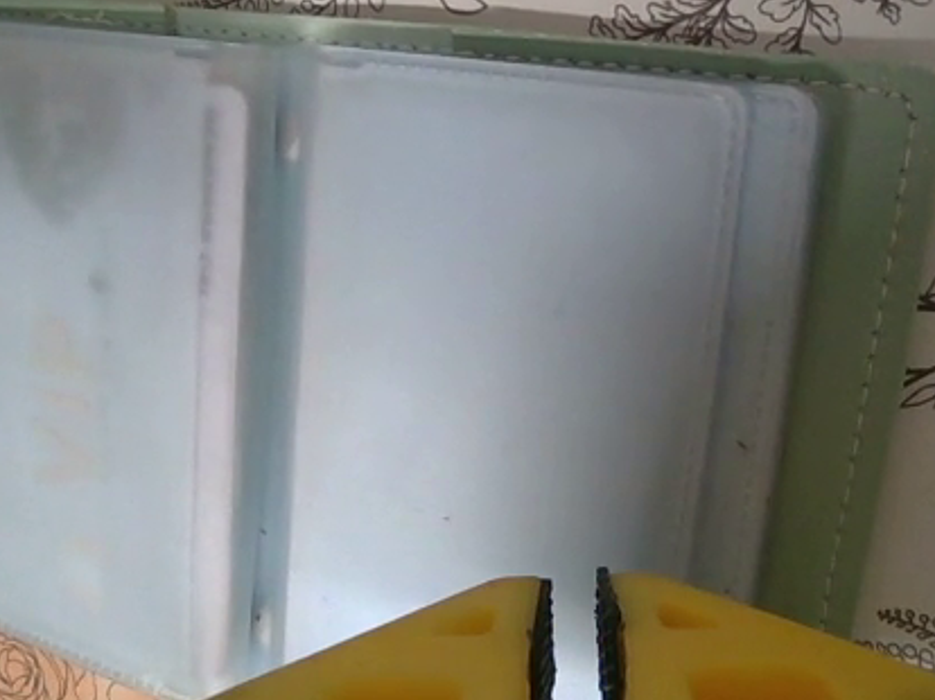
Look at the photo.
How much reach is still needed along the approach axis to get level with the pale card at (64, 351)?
0.047 metres

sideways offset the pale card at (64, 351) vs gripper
0.077 metres left

